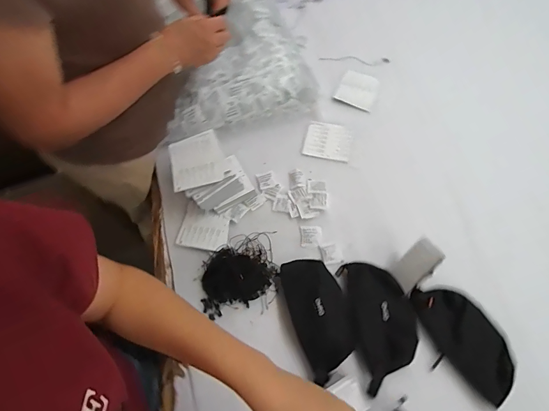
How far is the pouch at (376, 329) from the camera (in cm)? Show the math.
Endpoints: (341, 265), (376, 396)
True size ≈ 22.6 cm
Size in pixels = sqrt((376 - 341)^2 + (396 - 265)^2) = 136 px
Focal length ≈ 360 px
Depth = focal length * true size / size in pixels = 360 * 22.6 / 136 = 59.8 cm
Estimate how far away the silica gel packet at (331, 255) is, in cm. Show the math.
Endpoints: (328, 243), (333, 264)
True size ≈ 4.0 cm
Size in pixels = sqrt((333 - 328)^2 + (264 - 243)^2) = 22 px
Depth = focal length * true size / size in pixels = 360 * 4.0 / 22 = 65.5 cm
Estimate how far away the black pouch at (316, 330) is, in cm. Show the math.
Endpoints: (286, 262), (323, 386)
True size ≈ 22.3 cm
Size in pixels = sqrt((323 - 286)^2 + (386 - 262)^2) = 129 px
Depth = focal length * true size / size in pixels = 360 * 22.3 / 129 = 62.2 cm
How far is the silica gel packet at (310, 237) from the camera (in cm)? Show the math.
Endpoints: (300, 236), (322, 236)
True size ≈ 4.3 cm
Size in pixels = 322 - 300 = 22 px
Depth = focal length * true size / size in pixels = 360 * 4.3 / 22 = 70.4 cm
